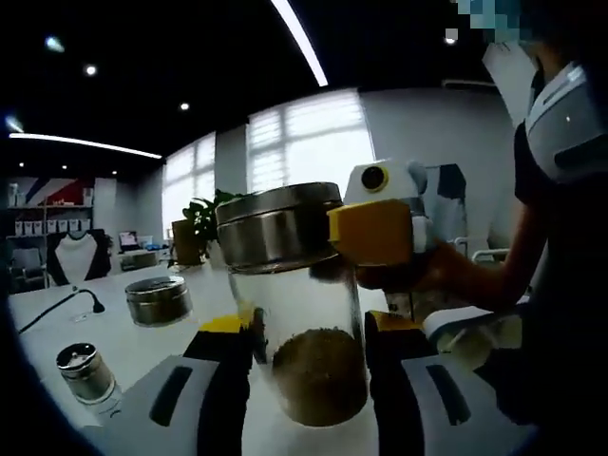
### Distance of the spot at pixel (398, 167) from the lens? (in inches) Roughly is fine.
~6 inches

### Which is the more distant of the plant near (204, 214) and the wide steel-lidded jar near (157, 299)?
the plant

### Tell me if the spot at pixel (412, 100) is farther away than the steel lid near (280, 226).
yes

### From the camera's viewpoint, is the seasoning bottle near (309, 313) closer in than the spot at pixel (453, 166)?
yes

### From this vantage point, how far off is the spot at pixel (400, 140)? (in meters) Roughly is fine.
~2.04 meters

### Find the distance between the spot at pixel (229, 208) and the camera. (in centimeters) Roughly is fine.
~7 centimeters

